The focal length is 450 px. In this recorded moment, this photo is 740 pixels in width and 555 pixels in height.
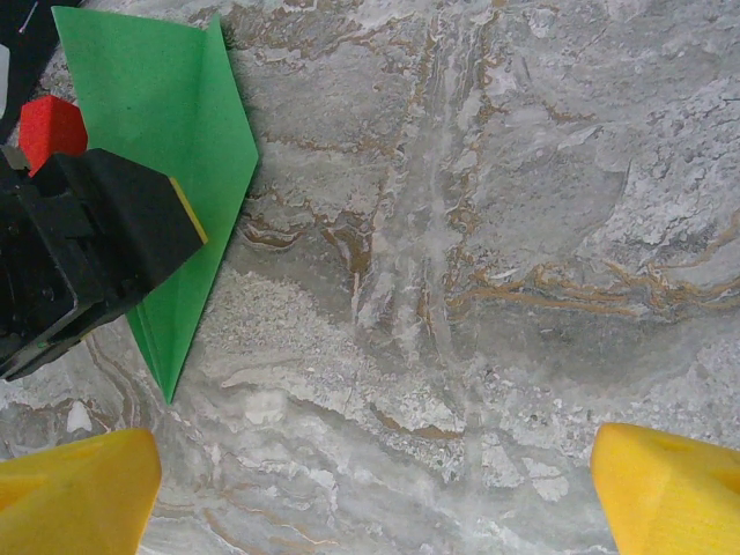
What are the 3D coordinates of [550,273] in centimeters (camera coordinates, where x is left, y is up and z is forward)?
(-6.7, 0.2, 16.9)

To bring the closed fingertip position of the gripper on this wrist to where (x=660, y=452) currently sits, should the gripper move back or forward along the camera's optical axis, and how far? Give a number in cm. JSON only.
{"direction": "back", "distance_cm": 1.8}

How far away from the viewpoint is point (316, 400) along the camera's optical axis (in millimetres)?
202

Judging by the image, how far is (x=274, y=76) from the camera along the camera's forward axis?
234 millimetres

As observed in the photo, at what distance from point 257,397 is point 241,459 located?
3.1cm

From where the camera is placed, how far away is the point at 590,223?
6.50 inches

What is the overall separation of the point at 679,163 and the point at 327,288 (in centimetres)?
14.4

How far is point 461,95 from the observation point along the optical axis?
0.628 ft

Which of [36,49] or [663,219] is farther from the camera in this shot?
[36,49]

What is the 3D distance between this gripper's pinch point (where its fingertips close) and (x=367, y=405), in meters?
0.100

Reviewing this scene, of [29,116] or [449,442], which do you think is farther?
[29,116]

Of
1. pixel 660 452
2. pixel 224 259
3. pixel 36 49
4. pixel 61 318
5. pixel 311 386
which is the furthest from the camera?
pixel 36 49

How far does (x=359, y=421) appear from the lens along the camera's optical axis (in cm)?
19.2

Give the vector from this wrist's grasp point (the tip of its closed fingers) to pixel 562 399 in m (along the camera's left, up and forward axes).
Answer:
(-0.068, -0.008, 0.068)

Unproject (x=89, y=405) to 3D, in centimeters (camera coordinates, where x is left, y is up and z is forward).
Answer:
(16.4, -7.4, 26.0)

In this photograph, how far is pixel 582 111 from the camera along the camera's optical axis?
0.561 feet

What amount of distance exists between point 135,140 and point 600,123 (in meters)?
0.221

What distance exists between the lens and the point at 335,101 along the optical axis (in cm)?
21.7

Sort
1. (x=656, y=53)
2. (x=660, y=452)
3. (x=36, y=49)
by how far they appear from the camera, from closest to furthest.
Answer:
(x=660, y=452), (x=656, y=53), (x=36, y=49)

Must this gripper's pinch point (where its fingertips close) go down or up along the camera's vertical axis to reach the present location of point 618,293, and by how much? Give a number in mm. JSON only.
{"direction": "up", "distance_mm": 30}

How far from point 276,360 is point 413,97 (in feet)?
0.444

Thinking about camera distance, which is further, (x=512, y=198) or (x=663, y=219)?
(x=512, y=198)

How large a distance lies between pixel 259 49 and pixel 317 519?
23.5cm

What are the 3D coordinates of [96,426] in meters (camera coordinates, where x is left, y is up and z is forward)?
(0.157, -0.085, 0.256)

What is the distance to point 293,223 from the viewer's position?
218 mm

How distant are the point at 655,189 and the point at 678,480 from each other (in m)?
0.121

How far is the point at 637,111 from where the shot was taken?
16.3 centimetres
